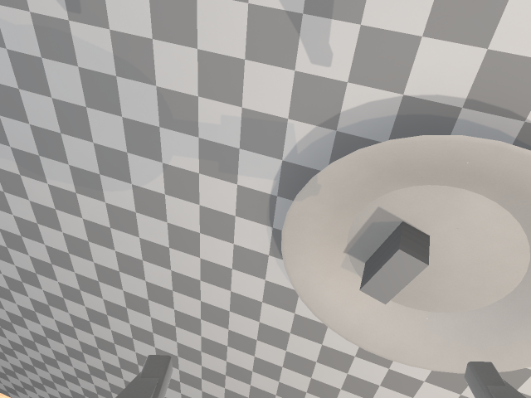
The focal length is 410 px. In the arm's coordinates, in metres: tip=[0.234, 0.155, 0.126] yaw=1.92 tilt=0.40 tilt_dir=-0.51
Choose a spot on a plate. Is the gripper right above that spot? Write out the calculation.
Plate: pixel (465, 253)
Spot straight below the gripper: (370, 168)
Offset right in the picture ≈ 0.061 m
Offset up in the picture ≈ -0.053 m
Picture right, in the arm's axes = (cos(yaw), sin(yaw)) = (cos(1.92), sin(1.92)) = (-0.342, 0.940)
Picture up, in the arm's axes = (-sin(yaw), cos(yaw)) = (-0.940, -0.342)
Move = offset right × picture right + offset up × picture up = 0.061 × (-0.342, 0.940) + (-0.053) × (-0.940, -0.342) = (0.029, 0.075) m
Target = tip + move = (0.234, 0.155) + (0.029, 0.075) = (0.263, 0.230) m
Distance to move = √(0.029² + 0.075²) = 0.080 m
Lined up (within 0.02 m)? 0.080 ≥ 0.02, so no
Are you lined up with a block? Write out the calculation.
Block: pixel (396, 263)
Spot straight below the gripper: (370, 168)
Offset right in the picture ≈ 0.023 m
Offset up in the picture ≈ -0.049 m
Picture right, in the arm's axes = (cos(yaw), sin(yaw)) = (cos(1.92), sin(1.92)) = (-0.342, 0.940)
Picture up, in the arm's axes = (-sin(yaw), cos(yaw)) = (-0.940, -0.342)
Move = offset right × picture right + offset up × picture up = 0.023 × (-0.342, 0.940) + (-0.049) × (-0.940, -0.342) = (0.038, 0.038) m
Target = tip + move = (0.234, 0.155) + (0.038, 0.038) = (0.272, 0.193) m
Distance to move = √(0.038² + 0.038²) = 0.054 m
Lined up (within 0.02 m)? 0.054 ≥ 0.02, so no
